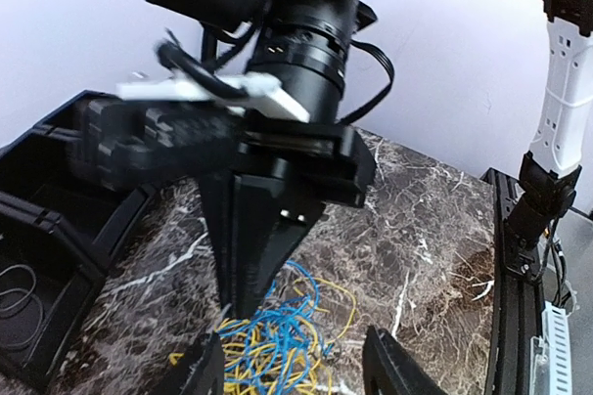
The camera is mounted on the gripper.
**If you push the marble @ (413, 253) sideways from its left side, as seen from the camera, does it move toward the gripper or away from the gripper?**
away from the gripper

**A vertical line starts at the photo's centre and slides sideways. To cross the black three-compartment tray @ (54, 224) before reaching a side edge, which way should it slide, left or right?**
left

